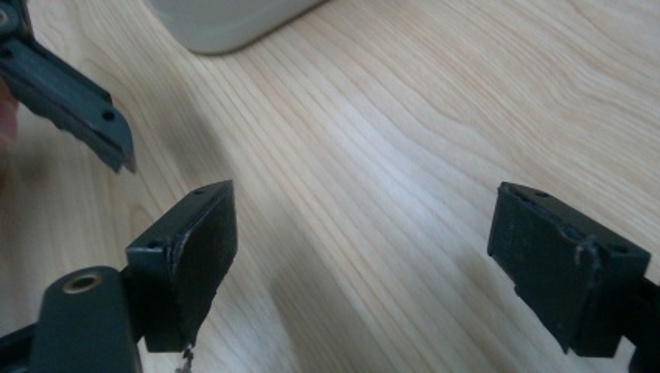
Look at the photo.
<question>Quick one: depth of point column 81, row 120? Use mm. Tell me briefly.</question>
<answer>That's 95 millimetres.</answer>
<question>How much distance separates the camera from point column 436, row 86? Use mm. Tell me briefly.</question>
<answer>I'd say 151 millimetres.</answer>
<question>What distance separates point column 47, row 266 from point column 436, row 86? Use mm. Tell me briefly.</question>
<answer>approx 177 millimetres</answer>
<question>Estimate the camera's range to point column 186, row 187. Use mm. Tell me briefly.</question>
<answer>That's 141 millimetres.</answer>
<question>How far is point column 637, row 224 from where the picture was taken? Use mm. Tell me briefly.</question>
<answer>Maybe 111 millimetres.</answer>
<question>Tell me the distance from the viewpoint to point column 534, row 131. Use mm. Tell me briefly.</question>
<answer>Maybe 133 millimetres.</answer>
